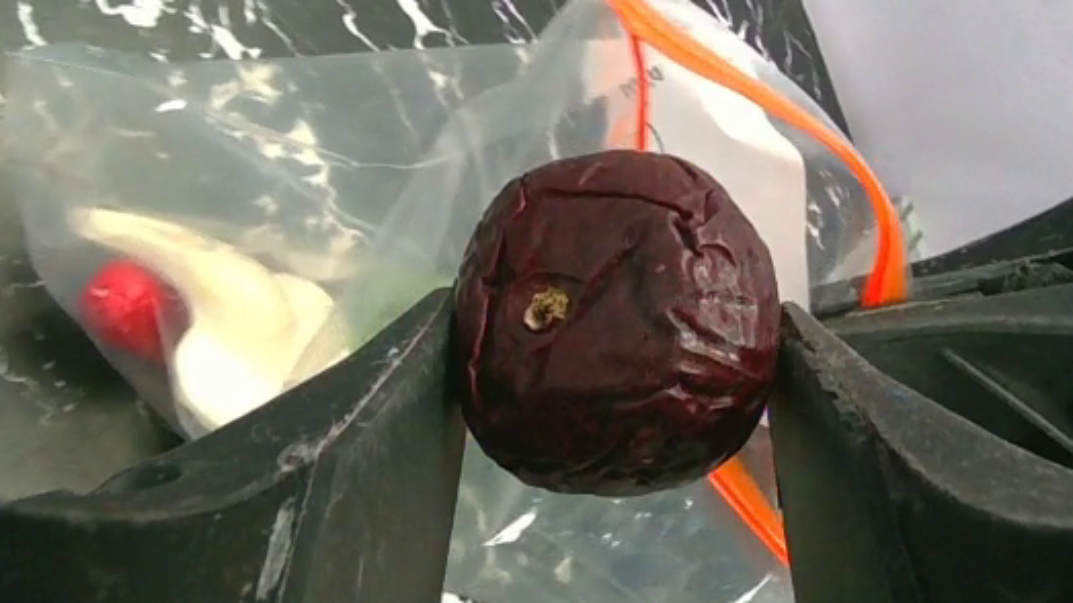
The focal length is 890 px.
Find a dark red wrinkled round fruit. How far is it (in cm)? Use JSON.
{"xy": [616, 318], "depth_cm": 12.0}
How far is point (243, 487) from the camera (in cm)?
7.0
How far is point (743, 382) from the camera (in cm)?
12.2
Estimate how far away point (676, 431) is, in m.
0.120
